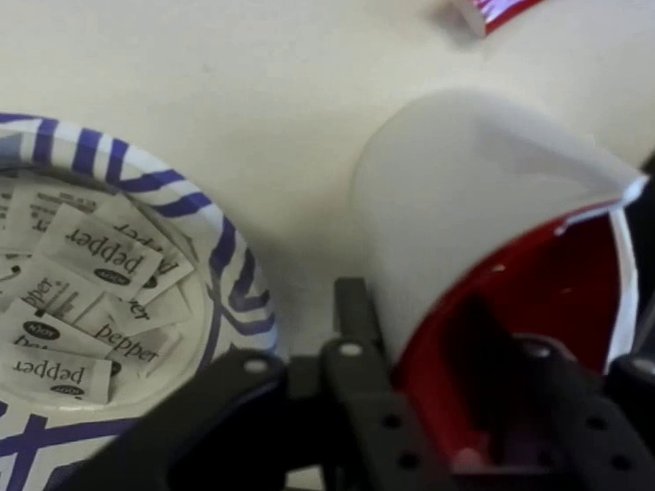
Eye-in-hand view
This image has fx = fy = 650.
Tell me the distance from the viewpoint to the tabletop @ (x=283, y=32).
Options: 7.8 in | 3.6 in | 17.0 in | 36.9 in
7.8 in
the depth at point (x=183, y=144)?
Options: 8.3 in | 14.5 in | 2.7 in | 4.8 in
8.3 in
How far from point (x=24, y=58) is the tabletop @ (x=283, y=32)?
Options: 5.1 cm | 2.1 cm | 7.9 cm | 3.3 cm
7.9 cm
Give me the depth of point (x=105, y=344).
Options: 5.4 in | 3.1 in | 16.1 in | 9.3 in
9.3 in
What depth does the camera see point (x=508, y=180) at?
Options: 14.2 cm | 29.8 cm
14.2 cm
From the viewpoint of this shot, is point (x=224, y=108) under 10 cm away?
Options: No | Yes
No
